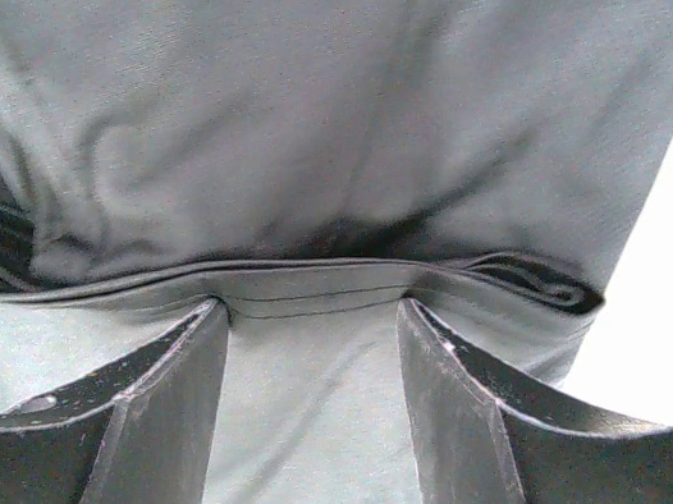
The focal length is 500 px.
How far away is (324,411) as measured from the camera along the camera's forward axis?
18.5 cm

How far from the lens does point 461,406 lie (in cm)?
8.6

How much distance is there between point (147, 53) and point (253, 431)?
13.7 cm

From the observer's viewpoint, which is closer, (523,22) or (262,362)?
(523,22)

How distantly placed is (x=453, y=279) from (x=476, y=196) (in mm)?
24

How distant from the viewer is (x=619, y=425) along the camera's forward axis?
0.065m

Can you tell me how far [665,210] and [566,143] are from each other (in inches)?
1.52

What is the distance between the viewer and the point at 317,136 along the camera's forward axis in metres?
0.132

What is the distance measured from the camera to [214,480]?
0.670 ft

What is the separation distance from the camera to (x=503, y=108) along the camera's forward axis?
12.7 cm

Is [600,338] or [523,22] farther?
[600,338]

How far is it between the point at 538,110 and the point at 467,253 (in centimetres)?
4.4

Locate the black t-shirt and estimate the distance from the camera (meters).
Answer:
(300, 120), 0.130 meters

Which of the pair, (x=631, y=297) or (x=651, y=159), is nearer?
(x=651, y=159)

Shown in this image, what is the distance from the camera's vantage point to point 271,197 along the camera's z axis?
0.141 meters

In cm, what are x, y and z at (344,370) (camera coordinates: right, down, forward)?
(0.3, 4.1, 17.4)

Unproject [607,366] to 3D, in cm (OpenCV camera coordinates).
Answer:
(9.1, 3.8, 17.0)

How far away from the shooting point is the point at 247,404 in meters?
0.181
